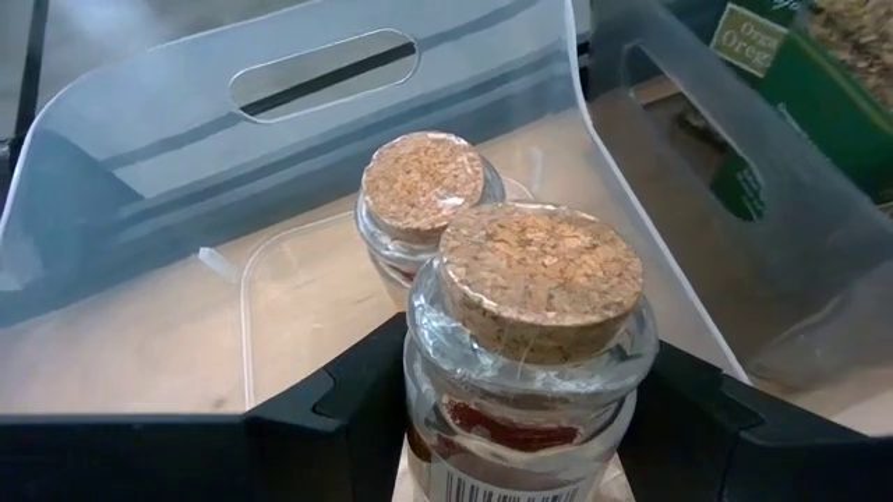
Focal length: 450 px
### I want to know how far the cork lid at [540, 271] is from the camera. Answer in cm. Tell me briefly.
Approximately 6.9 cm.

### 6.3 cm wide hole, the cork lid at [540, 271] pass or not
Yep

